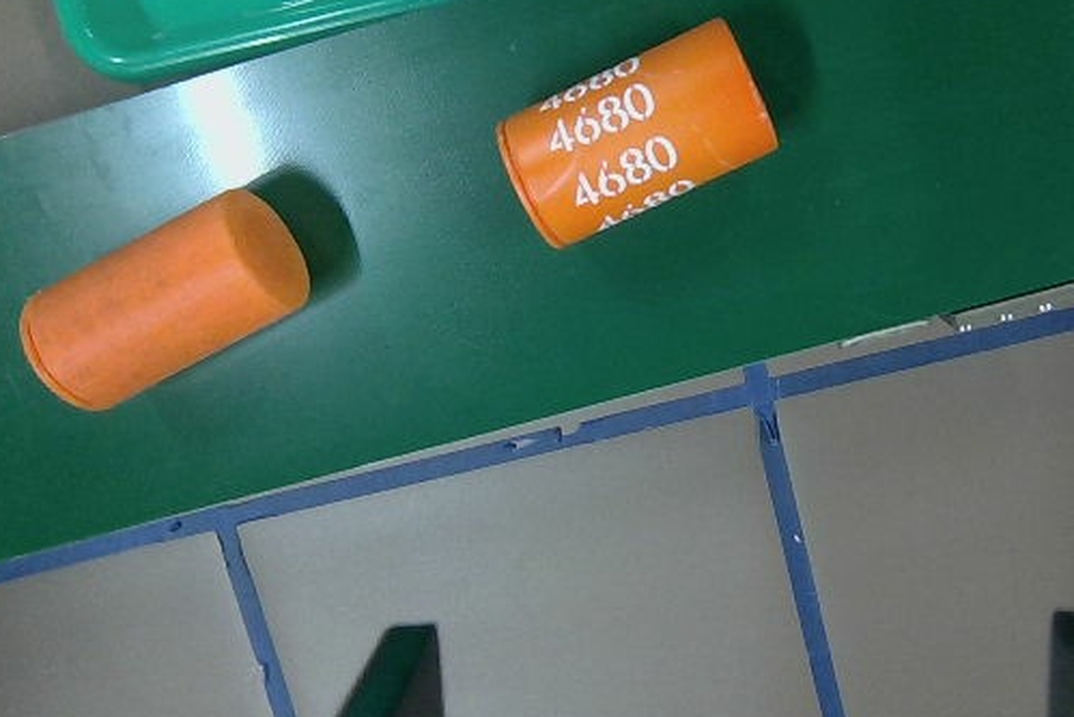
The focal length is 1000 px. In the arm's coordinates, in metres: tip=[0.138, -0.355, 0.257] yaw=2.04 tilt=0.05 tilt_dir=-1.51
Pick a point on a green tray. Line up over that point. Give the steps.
Green tray: pixel (915, 9)
Where the gripper would land: (721, 356)
Gap right in the picture: about 0.066 m
Gap up in the picture: about 0.130 m
Picture right, in the arm's axes = (cos(yaw), sin(yaw)) = (cos(2.04), sin(2.04)) = (-0.452, 0.892)
Picture up, in the arm's axes = (-sin(yaw), cos(yaw)) = (-0.892, -0.452)
Move = gap right * picture right + gap up * picture up = 0.066 * (-0.452, 0.892) + 0.130 * (-0.892, -0.452) = (-0.146, 0.000) m
New position = tip + move = (0.138, -0.355) + (-0.146, 0.000) = (-0.008, -0.355) m
Length of the move = sqrt((-0.146)^2 + 0.000^2) = 0.146 m
Lined up before moving (within 0.02 m)? 0.146 >= 0.02, so no
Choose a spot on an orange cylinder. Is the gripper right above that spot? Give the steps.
Orange cylinder: pixel (668, 119)
Where the gripper would land: (721, 356)
Gap right in the picture: about -0.016 m
Gap up in the picture: about 0.094 m
Picture right, in the arm's axes = (cos(yaw), sin(yaw)) = (cos(2.04), sin(2.04)) = (-0.452, 0.892)
Picture up, in the arm's axes = (-sin(yaw), cos(yaw)) = (-0.892, -0.452)
Move = gap right * picture right + gap up * picture up = -0.016 * (-0.452, 0.892) + 0.094 * (-0.892, -0.452) = (-0.077, -0.057) m
New position = tip + move = (0.138, -0.355) + (-0.077, -0.057) = (0.061, -0.412) m
Length of the move = sqrt((-0.077)^2 + (-0.057)^2) = 0.096 m
Lined up (within 0.02 m)? 0.096 >= 0.02, so no
